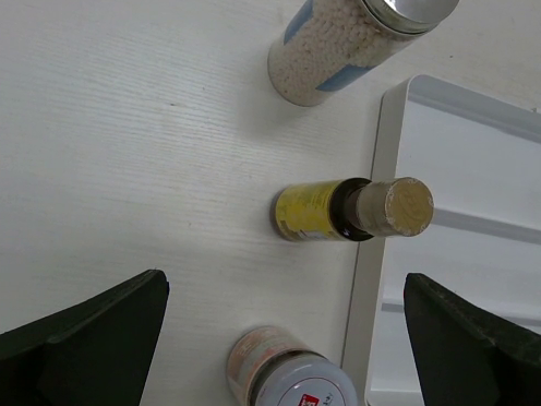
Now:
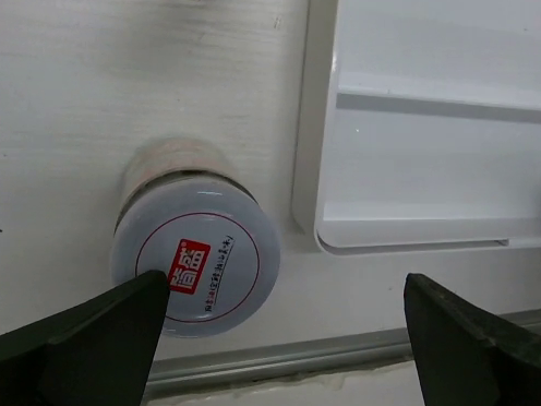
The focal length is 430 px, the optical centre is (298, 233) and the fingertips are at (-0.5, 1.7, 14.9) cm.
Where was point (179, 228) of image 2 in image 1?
[302, 387]
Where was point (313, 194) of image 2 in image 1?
[364, 369]
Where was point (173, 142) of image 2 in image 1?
[269, 329]
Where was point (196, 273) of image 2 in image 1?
out of view
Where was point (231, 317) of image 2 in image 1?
out of view
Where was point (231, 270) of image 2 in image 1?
out of view
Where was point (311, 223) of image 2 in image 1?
[362, 390]
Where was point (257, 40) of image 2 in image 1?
[326, 266]
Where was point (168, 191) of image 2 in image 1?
[296, 363]
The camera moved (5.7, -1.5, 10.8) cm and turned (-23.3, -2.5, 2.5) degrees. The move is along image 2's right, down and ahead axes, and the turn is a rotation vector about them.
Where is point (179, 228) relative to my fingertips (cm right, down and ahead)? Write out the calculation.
Match in image 1: (302, 387)
Lens distortion: small
With the camera's turn undone = (302, 387) rotated by (23.3, 2.5, -2.5) degrees = (323, 205)
Shift in x = 323 − 179 = 144 px
Pixels from centre = 323 − 298 = 25 px
Depth = (focal length × move right − pixels from centre × move ahead) / shift = (430 × 5.7 − 25 × 10.8) / 144 = (2451 − 270) / 144 = 2181 / 144 = 15.1 cm
Right of the camera = (x − centre x) × depth / focal length = (179 − 298) × 15.1 / 430 = -4.2 cm
Down from the camera = (y − centre y) × depth / focal length = (228 − 233) × 15.1 / 430 = -0.2 cm
Offset = (right, down, depth) − fingertips = (-4.2, -0.2, 15.1) − (-0.5, 1.7, 14.9) = (-3.7, -1.9, 0.2) cm
If I closed now, would that point be between the fingertips? maybe
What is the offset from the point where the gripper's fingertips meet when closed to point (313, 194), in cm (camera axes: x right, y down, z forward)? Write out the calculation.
Match in image 1: (364, 369)
Lens distortion: small
With the camera's turn undone = (364, 369) rotated by (23.3, 2.5, -2.5) degrees = (382, 187)
Shift in x = 382 − 313 = 69 px
Pixels from centre = 382 − 298 = 84 px
Depth = (focal length × move right − pixels from centre × move ahead) / shift = (430 × 5.7 − 84 × 10.8) / 69 = (2451 − 907.2) / 69 = 1543.8 / 69 = 22.4 cm
Right of the camera = (x − centre x) × depth / focal length = (313 − 298) × 22.4 / 430 = 0.8 cm
Down from the camera = (y − centre y) × depth / focal length = (194 − 233) × 22.4 / 430 = -2.0 cm
Offset = (right, down, depth) − fingertips = (0.8, -2.0, 22.4) − (-0.5, 1.7, 14.9) = (1.3, -3.7, 7.5) cm
If I closed now, would that point be between the fingertips? no
